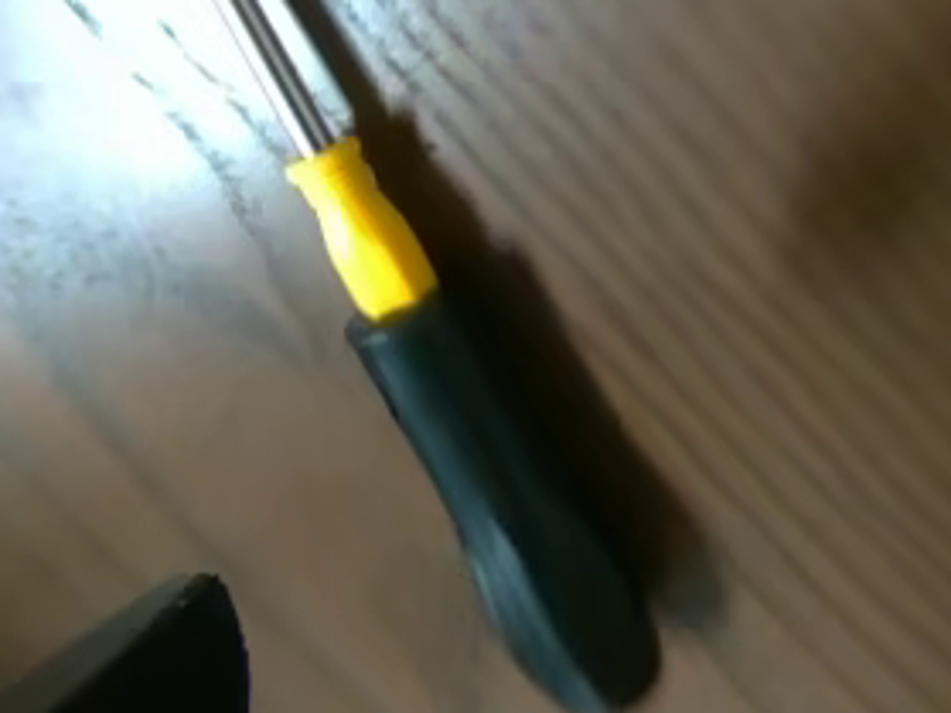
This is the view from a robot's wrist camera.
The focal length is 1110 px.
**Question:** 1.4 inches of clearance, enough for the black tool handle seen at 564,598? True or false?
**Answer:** true

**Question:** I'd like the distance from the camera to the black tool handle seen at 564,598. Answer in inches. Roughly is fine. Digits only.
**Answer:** 7

